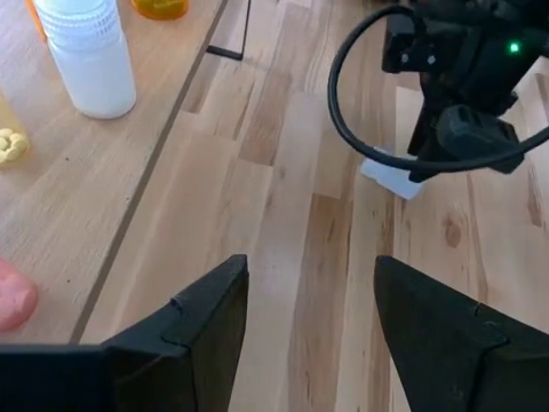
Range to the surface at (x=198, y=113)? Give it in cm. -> 40.3
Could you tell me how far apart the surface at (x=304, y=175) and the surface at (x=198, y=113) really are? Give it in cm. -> 13.3
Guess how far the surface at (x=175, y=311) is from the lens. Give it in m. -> 0.070
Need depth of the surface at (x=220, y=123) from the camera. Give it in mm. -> 402
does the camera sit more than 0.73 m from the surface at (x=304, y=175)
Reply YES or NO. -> NO
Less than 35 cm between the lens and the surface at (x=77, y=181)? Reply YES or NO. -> YES
